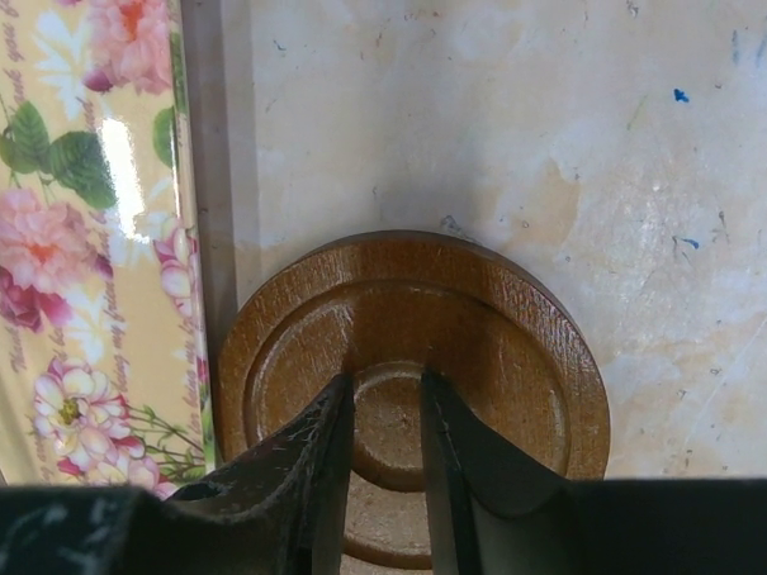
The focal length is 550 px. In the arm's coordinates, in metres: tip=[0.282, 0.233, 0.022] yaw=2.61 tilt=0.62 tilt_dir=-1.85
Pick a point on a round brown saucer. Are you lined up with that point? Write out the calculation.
Round brown saucer: at (397, 303)
Spot straight below the gripper: (388, 382)
Offset right in the picture ≈ 0.002 m
Offset up in the picture ≈ 0.023 m
Picture right, in the arm's axes = (cos(yaw), sin(yaw)) = (cos(2.61), sin(2.61)) = (-0.862, 0.507)
Picture up, in the arm's axes = (-sin(yaw), cos(yaw)) = (-0.507, -0.862)
Move = offset right × picture right + offset up × picture up = 0.002 × (-0.862, 0.507) + 0.023 × (-0.507, -0.862) = (-0.013, -0.019) m
Goal = tip + move = (0.282, 0.233) + (-0.013, -0.019) = (0.269, 0.214) m
Length of the move = √((-0.013)² + (-0.019)²) = 0.023 m
Lined up (within 0.02 m)? 0.023 ≥ 0.02, so no
